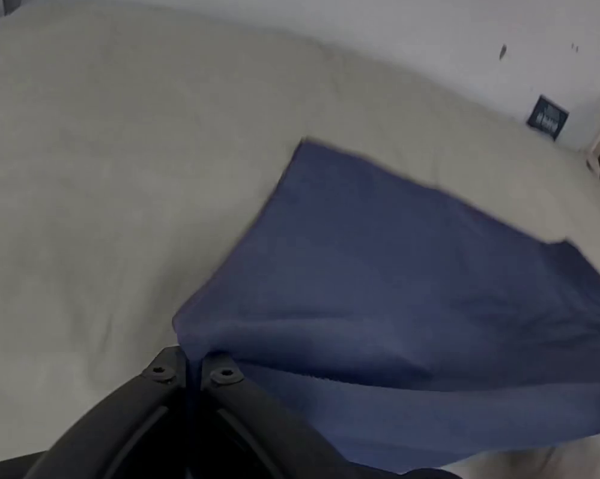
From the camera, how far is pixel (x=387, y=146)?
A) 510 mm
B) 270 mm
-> A
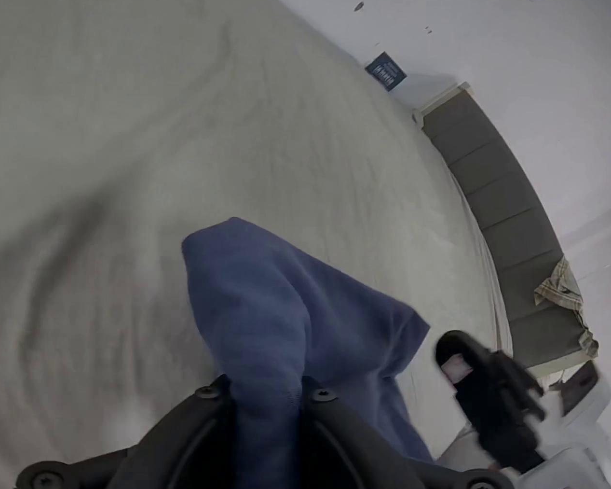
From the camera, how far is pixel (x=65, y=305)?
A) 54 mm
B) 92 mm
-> B
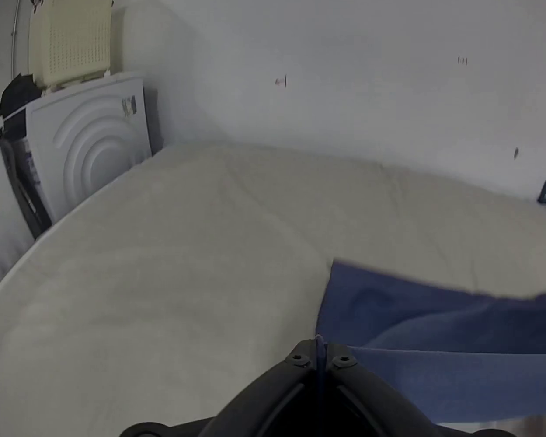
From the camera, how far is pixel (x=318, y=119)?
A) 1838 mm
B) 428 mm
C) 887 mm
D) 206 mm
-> C
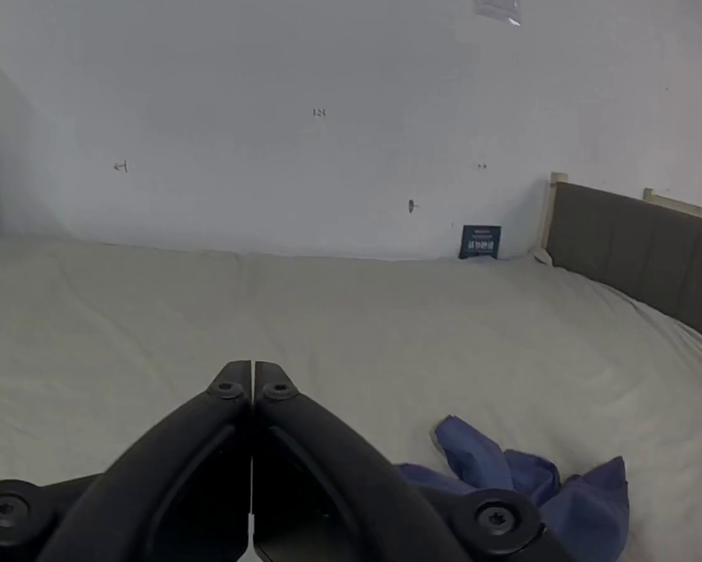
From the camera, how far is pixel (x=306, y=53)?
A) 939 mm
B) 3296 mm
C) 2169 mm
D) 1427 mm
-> A
